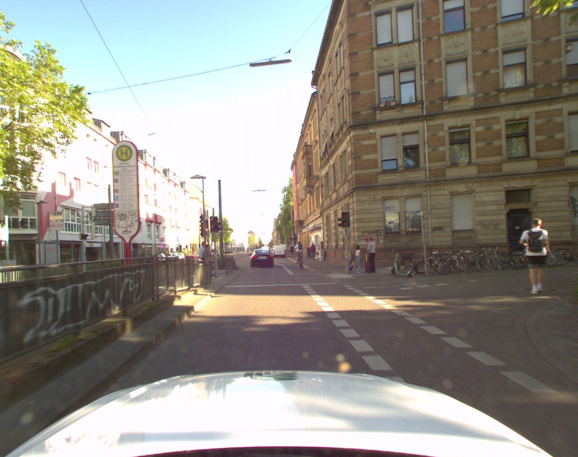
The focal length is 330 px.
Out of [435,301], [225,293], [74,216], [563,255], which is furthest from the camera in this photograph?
[74,216]

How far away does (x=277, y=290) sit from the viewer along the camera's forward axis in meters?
11.1

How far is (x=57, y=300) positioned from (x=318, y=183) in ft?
102

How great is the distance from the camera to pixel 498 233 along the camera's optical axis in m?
18.7

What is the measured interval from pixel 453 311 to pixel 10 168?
85.6 feet

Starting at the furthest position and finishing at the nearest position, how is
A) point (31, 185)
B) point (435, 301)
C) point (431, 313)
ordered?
point (31, 185) → point (435, 301) → point (431, 313)

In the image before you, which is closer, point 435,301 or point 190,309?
point 190,309

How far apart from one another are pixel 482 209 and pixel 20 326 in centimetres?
2067

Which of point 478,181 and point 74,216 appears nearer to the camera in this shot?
point 478,181

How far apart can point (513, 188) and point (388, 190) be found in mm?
6283

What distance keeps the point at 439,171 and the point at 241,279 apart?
12695 millimetres

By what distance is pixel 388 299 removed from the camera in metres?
8.71

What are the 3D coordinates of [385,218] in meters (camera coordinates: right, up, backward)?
(5.69, 0.56, -20.28)

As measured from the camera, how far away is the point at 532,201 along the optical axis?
61.1ft

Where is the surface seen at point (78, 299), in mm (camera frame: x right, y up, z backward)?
(-2757, -918, -4098)

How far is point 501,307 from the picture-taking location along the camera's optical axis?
7.48m

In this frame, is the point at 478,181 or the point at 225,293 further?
the point at 478,181

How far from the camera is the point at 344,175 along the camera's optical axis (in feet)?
75.5

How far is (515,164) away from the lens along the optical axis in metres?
18.6

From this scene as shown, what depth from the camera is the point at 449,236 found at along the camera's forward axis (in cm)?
1917

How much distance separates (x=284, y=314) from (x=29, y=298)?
474 cm

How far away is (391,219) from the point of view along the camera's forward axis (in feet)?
67.4

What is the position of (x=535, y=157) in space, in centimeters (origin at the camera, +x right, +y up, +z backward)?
(1274, 360, -1834)
